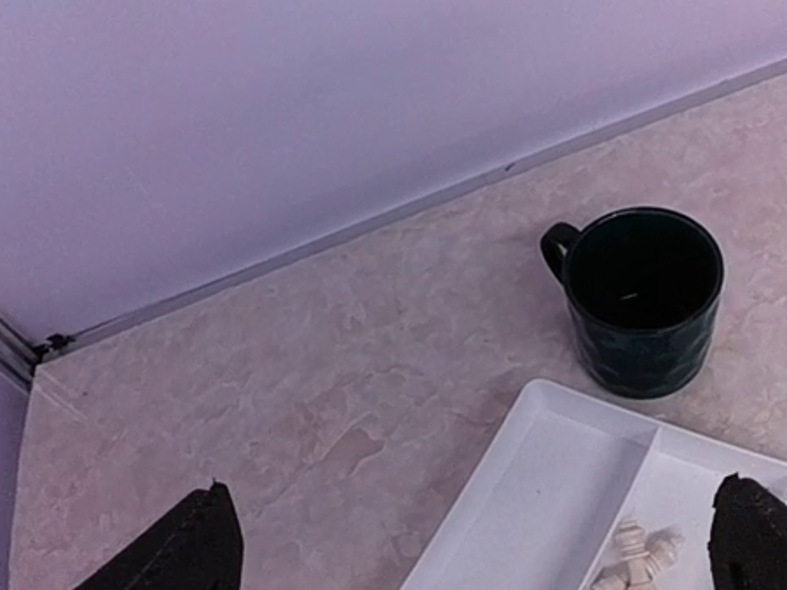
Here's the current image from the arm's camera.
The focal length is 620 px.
<question>The gripper needs to line up with the dark green mug; what side-to-side move does that take? (Unit: m) Roughly is fine. Digits only. Use signs: + is left.</question>
<answer>-0.12</answer>
<question>Would a 0.2 m advance of the TCP along its approach vector fall short of the dark green mug? Yes or no?</question>
<answer>yes</answer>
